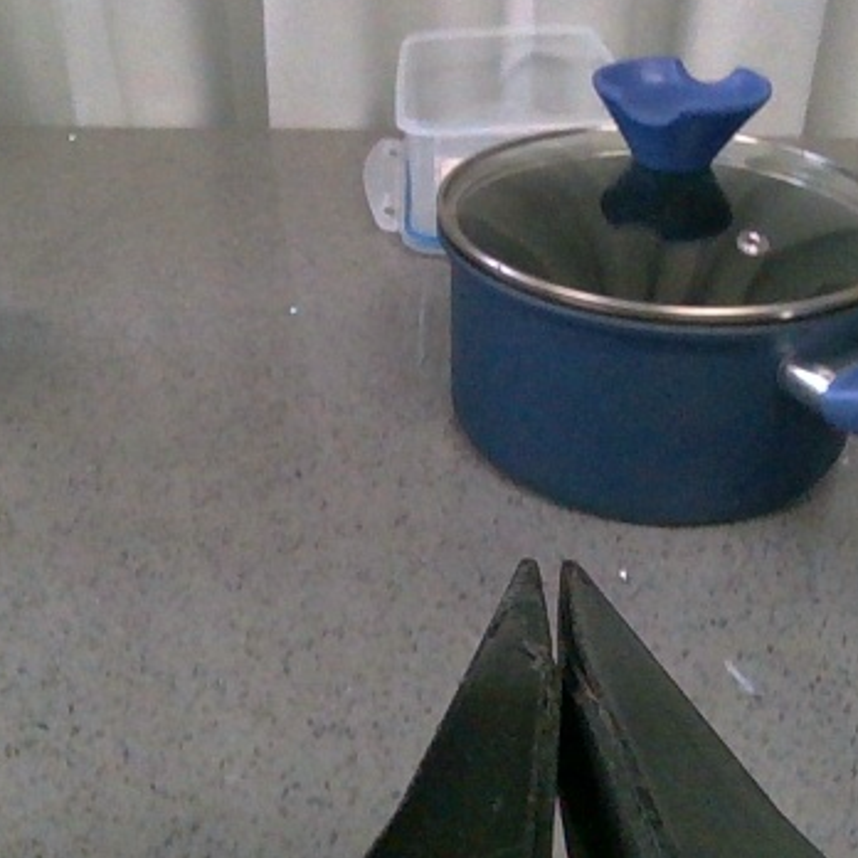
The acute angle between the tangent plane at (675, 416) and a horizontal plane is 86 deg.
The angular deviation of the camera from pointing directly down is 55 deg.
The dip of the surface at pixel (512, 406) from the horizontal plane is 88 deg.
